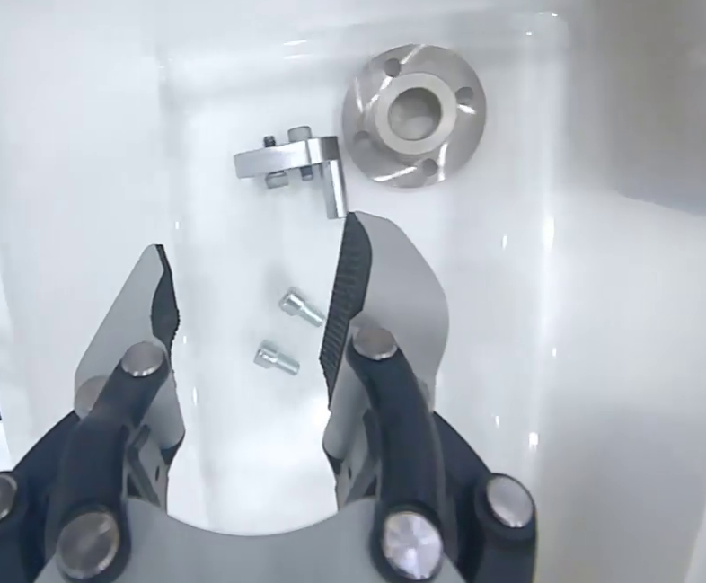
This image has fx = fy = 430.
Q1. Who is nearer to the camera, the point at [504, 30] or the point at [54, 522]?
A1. The nearer one is the point at [54, 522].

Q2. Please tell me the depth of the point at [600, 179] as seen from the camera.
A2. 18.6 centimeters or so.

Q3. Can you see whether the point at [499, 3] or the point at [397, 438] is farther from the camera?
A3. The point at [499, 3] is more distant.

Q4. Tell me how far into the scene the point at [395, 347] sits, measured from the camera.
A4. Its depth is about 9.3 centimeters.

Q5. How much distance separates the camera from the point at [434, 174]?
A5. I'd say 18.6 centimeters.

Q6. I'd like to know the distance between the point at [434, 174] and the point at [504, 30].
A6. Approximately 6.4 centimeters.

